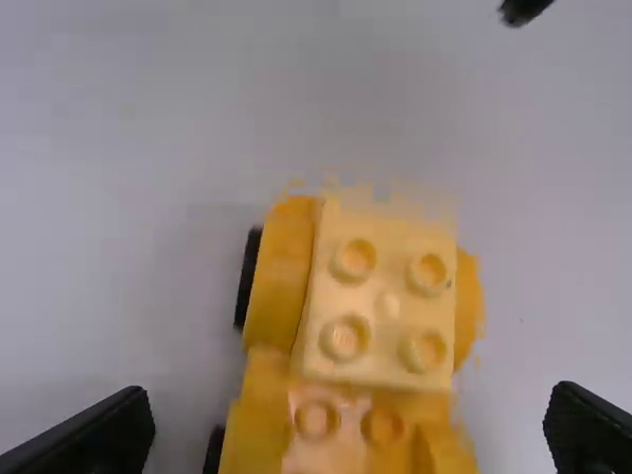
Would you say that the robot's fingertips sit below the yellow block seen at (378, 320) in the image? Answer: Yes
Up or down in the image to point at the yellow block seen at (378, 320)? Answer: Up
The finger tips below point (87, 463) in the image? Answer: No
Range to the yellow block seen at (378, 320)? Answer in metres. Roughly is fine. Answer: 0.08 m
